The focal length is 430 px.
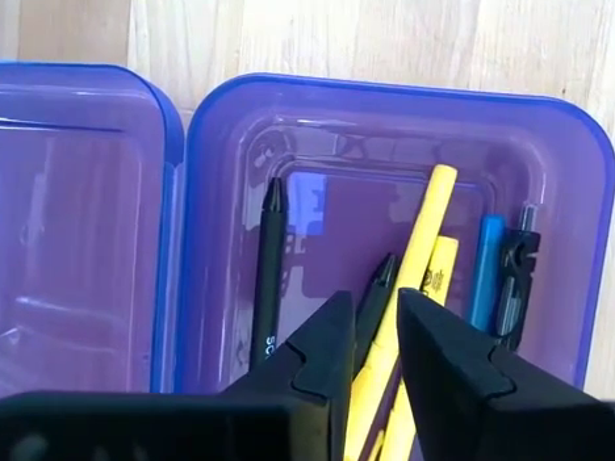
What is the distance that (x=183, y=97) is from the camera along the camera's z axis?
178 mm

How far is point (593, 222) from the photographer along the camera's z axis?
0.495 ft

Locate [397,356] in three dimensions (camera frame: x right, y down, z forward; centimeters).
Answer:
(3.7, 5.1, 17.1)

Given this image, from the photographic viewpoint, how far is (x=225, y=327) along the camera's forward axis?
18.2 centimetres

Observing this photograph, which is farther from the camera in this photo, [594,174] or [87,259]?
[87,259]

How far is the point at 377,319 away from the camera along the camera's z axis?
0.171 metres

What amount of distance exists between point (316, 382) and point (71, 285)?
164 millimetres

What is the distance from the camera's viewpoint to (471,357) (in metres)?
0.067

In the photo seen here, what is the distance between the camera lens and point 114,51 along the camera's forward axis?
0.588 feet

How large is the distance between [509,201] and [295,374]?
139 millimetres

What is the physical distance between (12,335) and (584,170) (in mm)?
241

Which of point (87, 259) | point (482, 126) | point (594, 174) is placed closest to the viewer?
point (594, 174)

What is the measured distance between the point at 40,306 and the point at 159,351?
58mm

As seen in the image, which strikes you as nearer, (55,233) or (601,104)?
(601,104)

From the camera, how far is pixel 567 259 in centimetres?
16.9

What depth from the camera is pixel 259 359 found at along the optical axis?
0.179 metres

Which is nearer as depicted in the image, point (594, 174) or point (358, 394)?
point (594, 174)

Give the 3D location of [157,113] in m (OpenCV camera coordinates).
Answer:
(-0.058, -0.045, 0.167)

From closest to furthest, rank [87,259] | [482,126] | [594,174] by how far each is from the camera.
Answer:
[594,174]
[482,126]
[87,259]

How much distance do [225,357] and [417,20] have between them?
160mm

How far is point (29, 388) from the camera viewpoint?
192 millimetres

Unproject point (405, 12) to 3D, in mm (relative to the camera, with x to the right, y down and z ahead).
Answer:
(39, -87, 169)

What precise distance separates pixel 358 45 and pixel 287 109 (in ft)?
0.131
